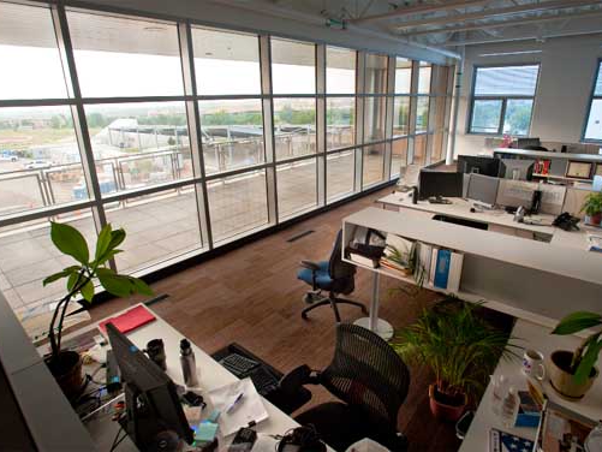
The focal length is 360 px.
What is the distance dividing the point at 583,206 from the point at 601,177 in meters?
1.81

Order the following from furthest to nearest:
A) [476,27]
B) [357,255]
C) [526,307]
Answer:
[476,27] → [357,255] → [526,307]

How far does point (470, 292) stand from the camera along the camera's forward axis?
238cm

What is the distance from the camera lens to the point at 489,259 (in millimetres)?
2280

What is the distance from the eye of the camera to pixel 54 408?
80 cm

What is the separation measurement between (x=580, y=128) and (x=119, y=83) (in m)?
9.65

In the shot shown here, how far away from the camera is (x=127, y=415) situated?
4.66 feet

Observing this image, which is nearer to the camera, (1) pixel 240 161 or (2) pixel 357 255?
(2) pixel 357 255

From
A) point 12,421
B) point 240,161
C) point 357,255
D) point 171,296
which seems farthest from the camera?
point 240,161

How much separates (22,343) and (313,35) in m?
5.41

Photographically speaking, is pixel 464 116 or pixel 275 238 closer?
pixel 275 238

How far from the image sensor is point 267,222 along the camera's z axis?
557 cm

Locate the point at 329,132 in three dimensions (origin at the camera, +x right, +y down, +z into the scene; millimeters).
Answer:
(515, -1652, 6371)

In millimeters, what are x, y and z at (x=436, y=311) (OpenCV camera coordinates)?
(800, 505, 2107)

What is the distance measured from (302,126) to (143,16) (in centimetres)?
291

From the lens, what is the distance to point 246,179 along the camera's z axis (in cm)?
528

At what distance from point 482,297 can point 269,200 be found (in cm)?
364

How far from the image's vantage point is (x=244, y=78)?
480cm

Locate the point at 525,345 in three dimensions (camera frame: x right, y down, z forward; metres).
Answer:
(1.30, 0.69, 2.06)

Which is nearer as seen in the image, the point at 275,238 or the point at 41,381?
the point at 41,381

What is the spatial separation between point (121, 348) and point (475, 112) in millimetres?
11039

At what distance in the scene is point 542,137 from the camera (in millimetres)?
8906

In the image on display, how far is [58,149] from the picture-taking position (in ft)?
11.2
